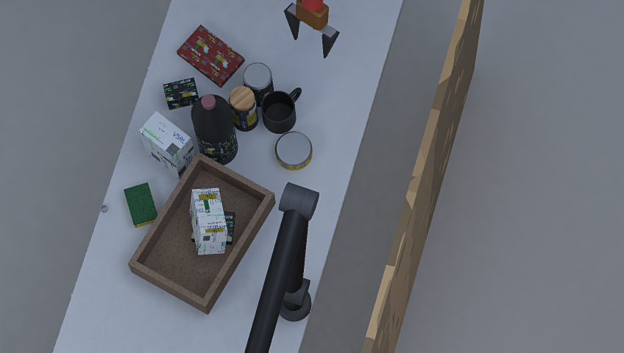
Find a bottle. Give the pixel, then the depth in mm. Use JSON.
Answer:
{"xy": [215, 128], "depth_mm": 4142}

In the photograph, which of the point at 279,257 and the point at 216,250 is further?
the point at 216,250

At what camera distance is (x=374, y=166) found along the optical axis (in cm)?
516.6

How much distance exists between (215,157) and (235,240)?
0.19 metres

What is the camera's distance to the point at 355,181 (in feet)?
16.91

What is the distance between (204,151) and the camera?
4.30 m

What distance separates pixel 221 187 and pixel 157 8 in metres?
1.12

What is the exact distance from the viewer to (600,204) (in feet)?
16.78

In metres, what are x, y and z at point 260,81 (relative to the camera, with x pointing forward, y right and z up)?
(4.299, -0.115, 0.212)

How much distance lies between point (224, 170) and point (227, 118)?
0.18 metres

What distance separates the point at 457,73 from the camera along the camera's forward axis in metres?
4.44

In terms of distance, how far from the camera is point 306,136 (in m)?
4.35

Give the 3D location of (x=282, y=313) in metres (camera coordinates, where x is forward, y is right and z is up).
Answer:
(4.224, -0.066, -0.303)

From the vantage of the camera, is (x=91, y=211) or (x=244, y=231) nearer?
(x=244, y=231)

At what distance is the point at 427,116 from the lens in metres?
5.21

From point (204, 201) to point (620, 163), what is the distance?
1410 millimetres

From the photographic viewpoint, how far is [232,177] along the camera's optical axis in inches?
168.74

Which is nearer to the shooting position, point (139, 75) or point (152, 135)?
point (152, 135)

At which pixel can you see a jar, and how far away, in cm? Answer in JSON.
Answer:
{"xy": [243, 108], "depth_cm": 425.2}
